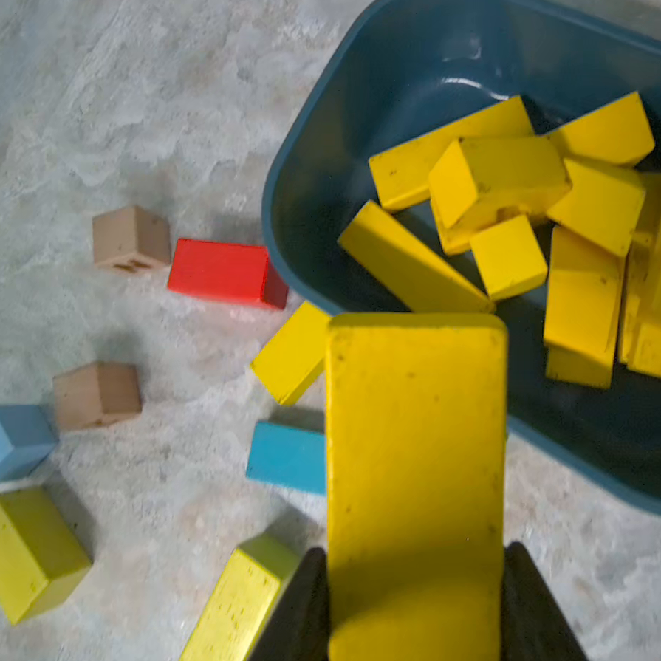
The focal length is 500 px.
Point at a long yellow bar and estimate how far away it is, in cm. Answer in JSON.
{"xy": [413, 426], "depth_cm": 8.0}
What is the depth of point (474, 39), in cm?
25.9
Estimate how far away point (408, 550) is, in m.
0.08
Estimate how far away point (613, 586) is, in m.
0.23
